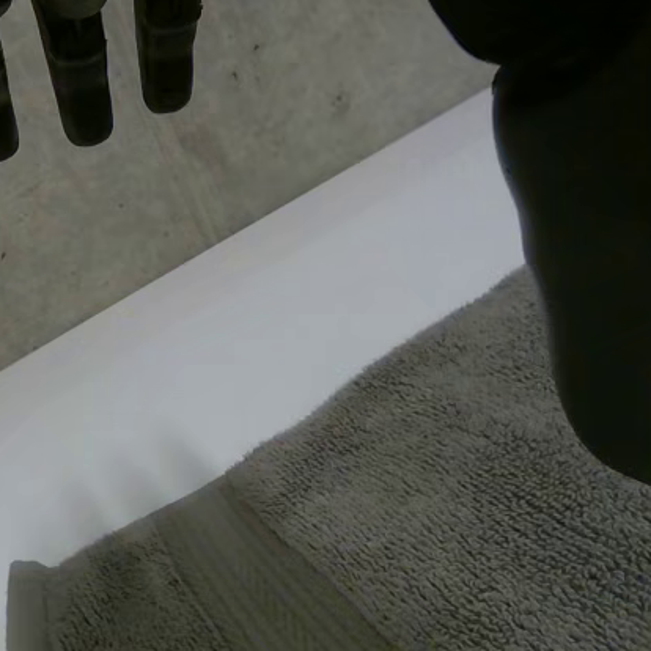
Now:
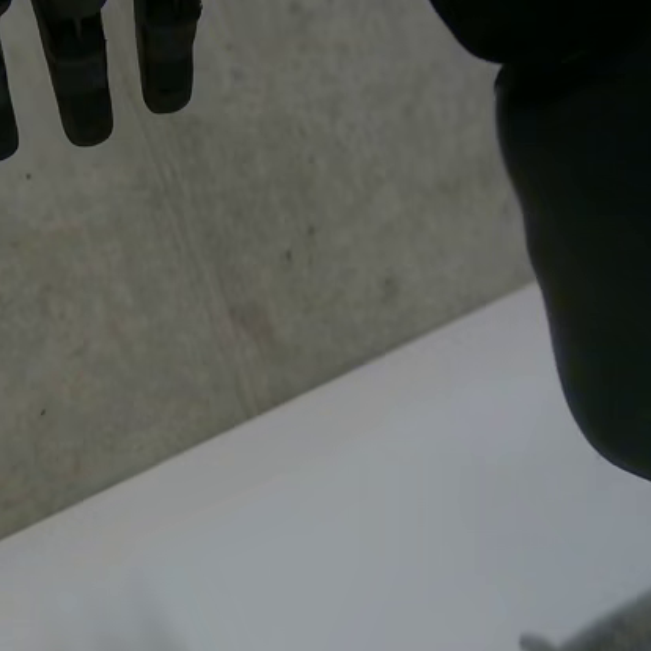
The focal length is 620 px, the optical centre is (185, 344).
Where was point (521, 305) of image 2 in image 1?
[471, 110]
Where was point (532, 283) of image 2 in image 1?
[483, 90]
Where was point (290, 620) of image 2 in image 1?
[251, 385]
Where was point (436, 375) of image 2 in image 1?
[387, 180]
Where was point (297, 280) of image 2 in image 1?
[246, 101]
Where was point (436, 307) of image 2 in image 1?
[388, 121]
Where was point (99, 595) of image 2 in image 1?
[76, 402]
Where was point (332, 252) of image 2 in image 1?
[280, 68]
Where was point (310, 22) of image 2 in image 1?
out of view
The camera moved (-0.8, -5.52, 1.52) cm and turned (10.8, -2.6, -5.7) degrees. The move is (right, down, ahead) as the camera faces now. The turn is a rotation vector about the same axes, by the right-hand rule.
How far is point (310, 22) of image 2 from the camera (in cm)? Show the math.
Same point in image 1: out of view, so can't triangulate
Depth by eye: about 67.8 cm
